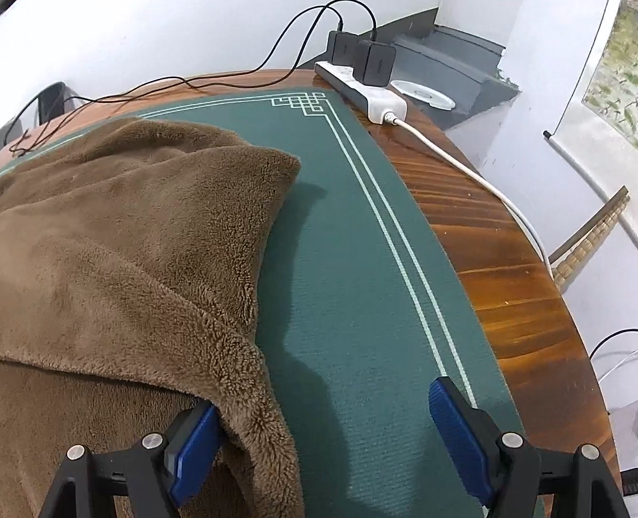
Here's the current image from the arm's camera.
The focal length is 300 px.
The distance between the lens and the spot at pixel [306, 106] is 33 cm.
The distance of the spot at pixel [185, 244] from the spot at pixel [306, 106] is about 28 cm.
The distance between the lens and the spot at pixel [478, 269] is 19 cm.
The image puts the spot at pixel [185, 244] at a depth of 13 cm.
